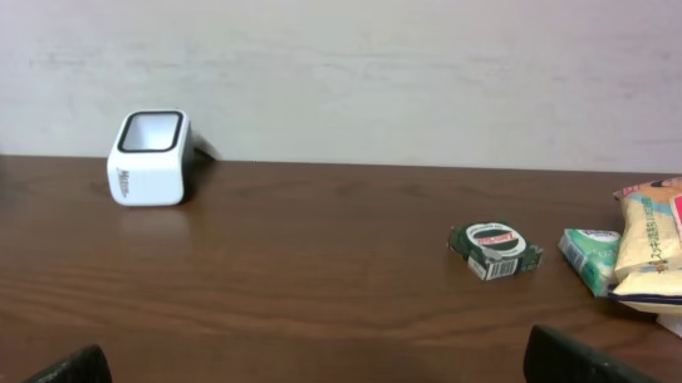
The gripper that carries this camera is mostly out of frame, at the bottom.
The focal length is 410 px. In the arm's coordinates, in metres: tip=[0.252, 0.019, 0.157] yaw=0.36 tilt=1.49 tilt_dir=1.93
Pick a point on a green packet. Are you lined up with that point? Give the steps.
Green packet: at (590, 246)
Where the gripper would land if lowered vertically: below the image
Offset right in the image ≈ 0.265 m
Offset up in the image ≈ 0.257 m
Image right, in the arm's axes = (cos(yaw), sin(yaw)) = (cos(0.36), sin(0.36)) = (0.936, 0.352)
Image up, in the arm's axes = (-sin(yaw), cos(yaw)) = (-0.352, 0.936)
Move = offset right · image right + offset up · image up = 0.265 · (0.936, 0.352) + 0.257 · (-0.352, 0.936) = (0.158, 0.334) m
Target = tip + move = (0.252, 0.019) + (0.158, 0.334) = (0.410, 0.353) m
Distance to move = √(0.158² + 0.334²) = 0.369 m
Lined up (within 0.02 m)? 0.369 ≥ 0.02, so no
